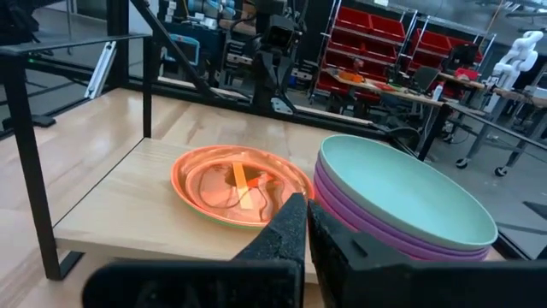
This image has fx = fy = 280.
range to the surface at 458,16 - 385.5 centimetres.
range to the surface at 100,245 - 21.0 centimetres.
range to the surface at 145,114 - 36.2 centimetres.
